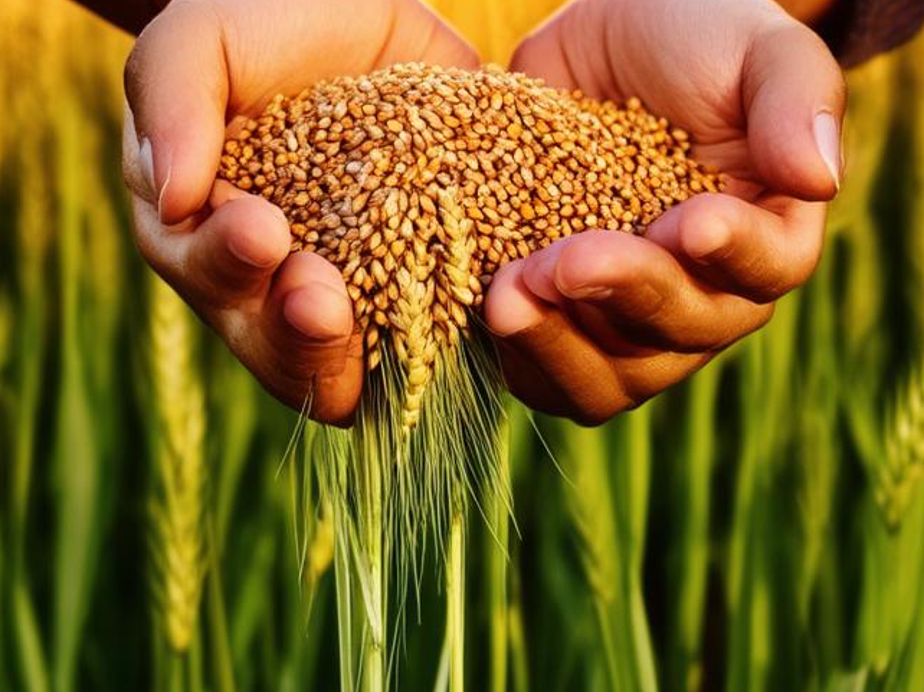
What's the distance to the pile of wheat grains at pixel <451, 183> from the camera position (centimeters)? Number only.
60.3
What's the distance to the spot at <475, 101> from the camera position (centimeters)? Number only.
64.3
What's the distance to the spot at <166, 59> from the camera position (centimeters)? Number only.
61.4
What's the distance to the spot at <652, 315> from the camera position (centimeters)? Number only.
59.7
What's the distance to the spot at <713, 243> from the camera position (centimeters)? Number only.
58.2
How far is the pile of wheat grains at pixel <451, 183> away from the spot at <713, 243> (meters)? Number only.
0.070
